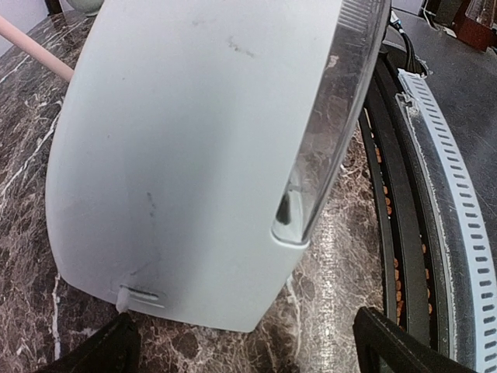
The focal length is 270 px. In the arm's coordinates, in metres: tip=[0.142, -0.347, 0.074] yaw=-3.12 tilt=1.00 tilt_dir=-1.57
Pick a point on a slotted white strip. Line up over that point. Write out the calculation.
Slotted white strip: pixel (467, 218)
Spot straight below the gripper: (246, 331)
Error right in the image ≈ 0.206 m
Error up in the image ≈ 0.070 m
Image right, in the arm's axes = (cos(yaw), sin(yaw)) = (cos(-3.12), sin(-3.12)) = (-1.000, -0.022)
Image up, in the arm's axes = (-sin(yaw), cos(yaw)) = (0.022, -1.000)
Move = error right × image right + error up × image up = 0.206 × (-1.000, -0.022) + 0.070 × (0.022, -1.000) = (-0.204, -0.075) m
New position = tip + move = (0.142, -0.347) + (-0.204, -0.075) = (-0.062, -0.422) m
Length of the move = √((-0.204)² + (-0.075)²) = 0.217 m
Lined up before the move (within 0.02 m)? 0.217 ≥ 0.02, so no
